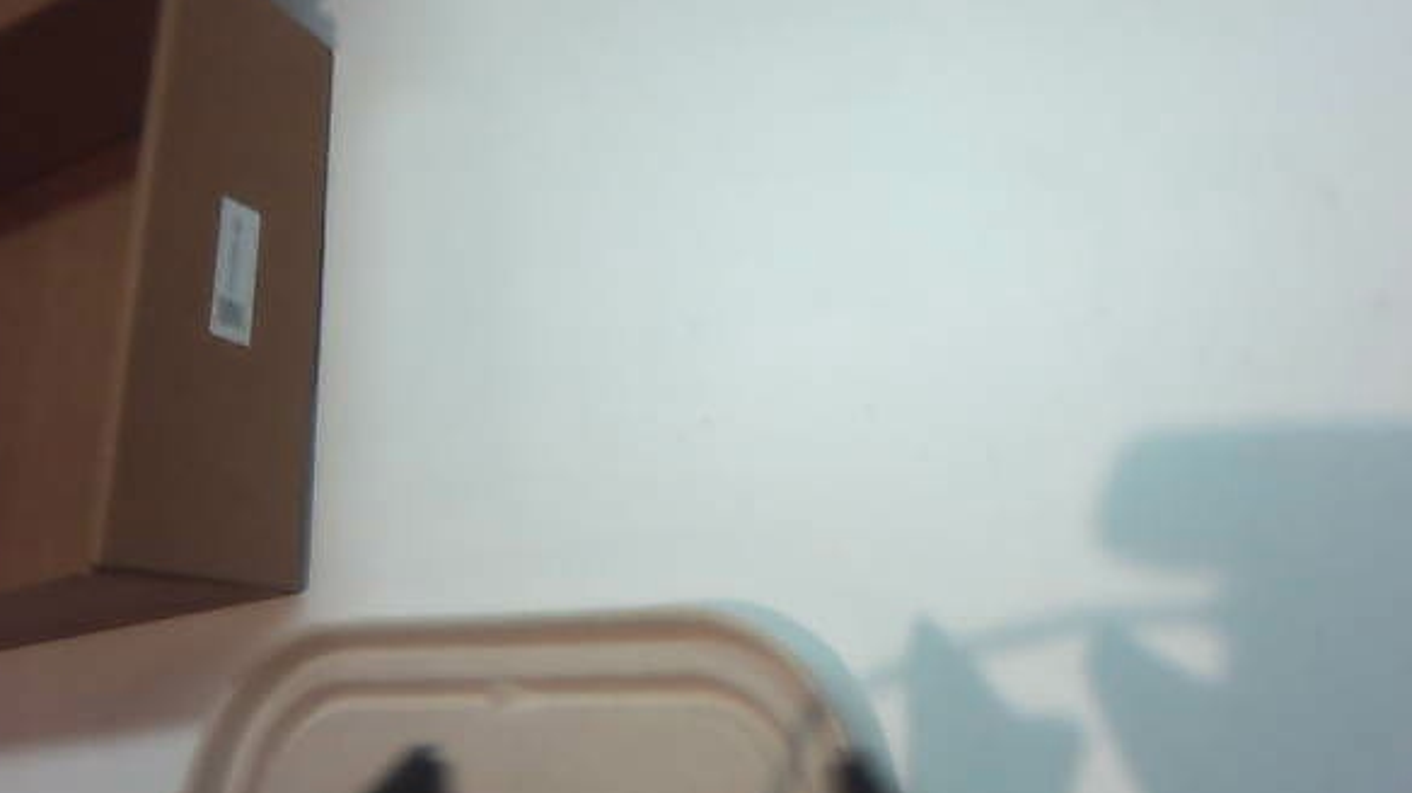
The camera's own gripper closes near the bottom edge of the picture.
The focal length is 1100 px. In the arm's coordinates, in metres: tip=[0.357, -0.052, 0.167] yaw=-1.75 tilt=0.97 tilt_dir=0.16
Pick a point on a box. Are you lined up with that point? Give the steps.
Box: at (163, 129)
Going straight down, the gripper lands at: (1024, 776)
Offset right in the picture ≈ -0.200 m
Offset up in the picture ≈ 0.155 m
Picture right, in the arm's axes = (cos(yaw), sin(yaw)) = (cos(-1.75), sin(-1.75)) = (-0.178, -0.984)
Picture up, in the arm's axes = (-sin(yaw), cos(yaw)) = (0.984, -0.178)
Move = offset right · picture right + offset up · picture up = -0.200 · (-0.178, -0.984) + 0.155 · (0.984, -0.178) = (0.188, 0.169) m
Target = tip + move = (0.357, -0.052) + (0.188, 0.169) = (0.545, 0.117) m
Distance to move = √(0.188² + 0.169²) = 0.253 m
Lined up (within 0.02 m)? 0.253 ≥ 0.02, so no
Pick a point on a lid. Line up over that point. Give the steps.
Lid: at (641, 762)
Going straight down, the gripper lands at: (1024, 776)
Offset right in the picture ≈ -0.087 m
Offset up in the picture ≈ 0.000 m
Picture right, in the arm's axes = (cos(yaw), sin(yaw)) = (cos(-1.75), sin(-1.75)) = (-0.178, -0.984)
Picture up, in the arm's axes = (-sin(yaw), cos(yaw)) = (0.984, -0.178)
Move = offset right · picture right + offset up · picture up = -0.087 · (-0.178, -0.984) + 0.000 · (0.984, -0.178) = (0.015, 0.086) m
Target = tip + move = (0.357, -0.052) + (0.015, 0.086) = (0.372, 0.034) m
Distance to move = √(0.015² + 0.086²) = 0.087 m
Lined up already (within 0.02 m)? 0.087 ≥ 0.02, so no
